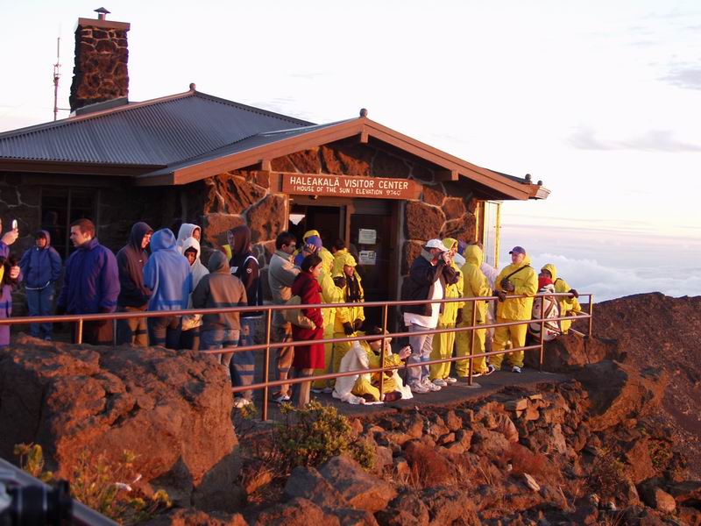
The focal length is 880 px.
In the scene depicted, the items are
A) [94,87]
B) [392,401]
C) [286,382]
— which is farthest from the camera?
[94,87]

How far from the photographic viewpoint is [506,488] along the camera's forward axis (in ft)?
26.7

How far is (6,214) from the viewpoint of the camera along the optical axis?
470 inches

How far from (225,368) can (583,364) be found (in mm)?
6948

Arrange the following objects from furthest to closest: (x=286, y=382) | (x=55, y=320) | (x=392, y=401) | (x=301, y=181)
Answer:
1. (x=301, y=181)
2. (x=392, y=401)
3. (x=286, y=382)
4. (x=55, y=320)

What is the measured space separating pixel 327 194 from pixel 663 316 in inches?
425

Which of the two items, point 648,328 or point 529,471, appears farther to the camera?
point 648,328

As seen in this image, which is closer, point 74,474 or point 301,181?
point 74,474

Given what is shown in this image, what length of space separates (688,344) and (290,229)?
10363 millimetres

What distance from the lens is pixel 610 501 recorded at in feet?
29.5

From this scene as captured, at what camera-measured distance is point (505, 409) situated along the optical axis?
9.53m

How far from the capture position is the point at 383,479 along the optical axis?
6.84m

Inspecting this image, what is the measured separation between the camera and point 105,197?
12539mm

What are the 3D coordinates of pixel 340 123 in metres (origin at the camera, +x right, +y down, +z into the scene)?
(-0.13, -1.87, 11.78)

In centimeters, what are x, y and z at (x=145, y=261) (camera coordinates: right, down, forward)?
(-191, -1, 817)

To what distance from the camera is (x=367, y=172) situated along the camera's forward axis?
1247 centimetres

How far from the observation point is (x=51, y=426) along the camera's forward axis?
14.7ft

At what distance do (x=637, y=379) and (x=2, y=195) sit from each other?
8.75 m

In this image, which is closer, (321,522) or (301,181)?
(321,522)

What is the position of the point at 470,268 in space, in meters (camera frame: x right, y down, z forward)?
(1.45, 0.07, 10.66)

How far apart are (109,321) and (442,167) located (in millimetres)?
6645

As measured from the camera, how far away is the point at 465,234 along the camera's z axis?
518 inches

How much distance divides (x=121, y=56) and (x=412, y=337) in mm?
9555
